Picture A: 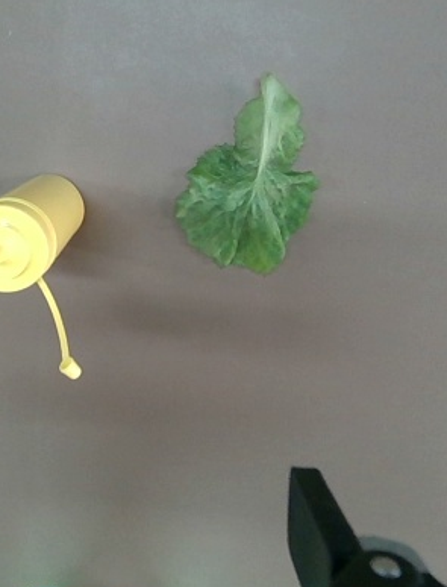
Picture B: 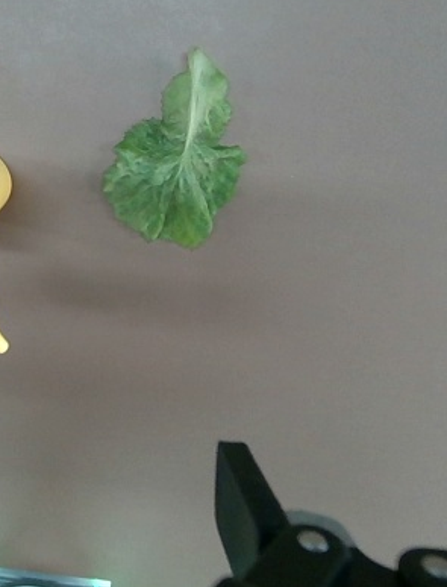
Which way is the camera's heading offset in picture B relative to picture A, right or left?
right
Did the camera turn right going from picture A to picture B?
yes
